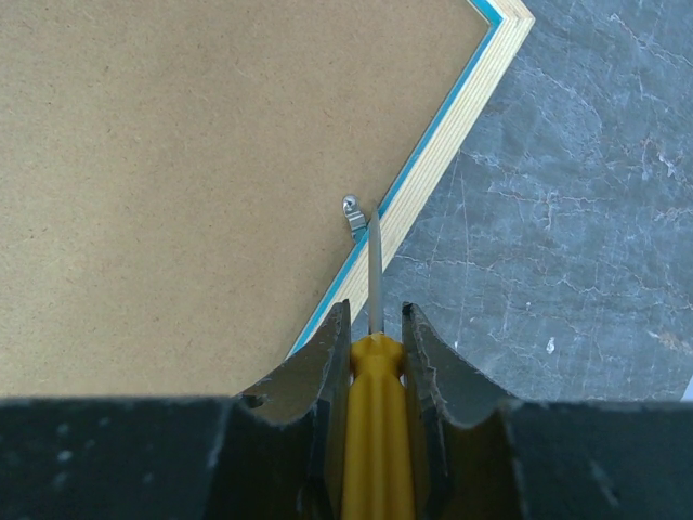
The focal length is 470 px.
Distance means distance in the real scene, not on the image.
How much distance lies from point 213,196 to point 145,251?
1.33 inches

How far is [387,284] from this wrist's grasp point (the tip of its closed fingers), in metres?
0.091

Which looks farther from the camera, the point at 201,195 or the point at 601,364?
the point at 601,364

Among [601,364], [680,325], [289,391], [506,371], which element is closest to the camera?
[289,391]

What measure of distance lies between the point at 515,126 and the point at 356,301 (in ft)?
0.444

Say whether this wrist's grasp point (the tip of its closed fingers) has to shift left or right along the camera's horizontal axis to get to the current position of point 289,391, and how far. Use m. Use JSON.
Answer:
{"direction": "left", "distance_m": 0.020}

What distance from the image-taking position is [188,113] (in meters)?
0.187

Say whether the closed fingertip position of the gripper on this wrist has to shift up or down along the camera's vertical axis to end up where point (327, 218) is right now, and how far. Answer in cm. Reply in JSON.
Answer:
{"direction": "up", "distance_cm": 3.6}

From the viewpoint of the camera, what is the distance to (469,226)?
0.826 ft

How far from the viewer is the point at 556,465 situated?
3.0 cm

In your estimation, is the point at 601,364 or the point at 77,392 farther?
the point at 601,364

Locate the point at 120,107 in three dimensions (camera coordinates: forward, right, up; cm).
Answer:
(17.9, -8.3, 5.6)

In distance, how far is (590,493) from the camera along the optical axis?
0.029 meters

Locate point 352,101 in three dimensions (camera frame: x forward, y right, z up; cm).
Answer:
(20.9, 0.3, 7.1)

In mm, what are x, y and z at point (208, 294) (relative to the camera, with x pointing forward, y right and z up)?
(198, -57, -14)

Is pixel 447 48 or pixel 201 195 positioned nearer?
pixel 201 195

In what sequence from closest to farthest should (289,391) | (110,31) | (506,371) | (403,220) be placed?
(289,391), (110,31), (403,220), (506,371)

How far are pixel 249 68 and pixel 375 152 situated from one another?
0.208 ft

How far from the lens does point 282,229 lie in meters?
0.205

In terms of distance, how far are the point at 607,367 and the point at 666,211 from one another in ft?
0.377

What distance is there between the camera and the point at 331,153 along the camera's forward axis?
20.9 centimetres

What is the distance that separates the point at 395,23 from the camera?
0.211 m

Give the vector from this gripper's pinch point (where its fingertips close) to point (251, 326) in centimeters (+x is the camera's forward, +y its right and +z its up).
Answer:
(5.8, -5.1, -1.2)

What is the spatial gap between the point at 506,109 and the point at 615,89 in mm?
85

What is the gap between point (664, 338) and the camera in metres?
0.321

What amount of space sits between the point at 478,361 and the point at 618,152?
16.0cm

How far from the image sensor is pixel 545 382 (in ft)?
0.937
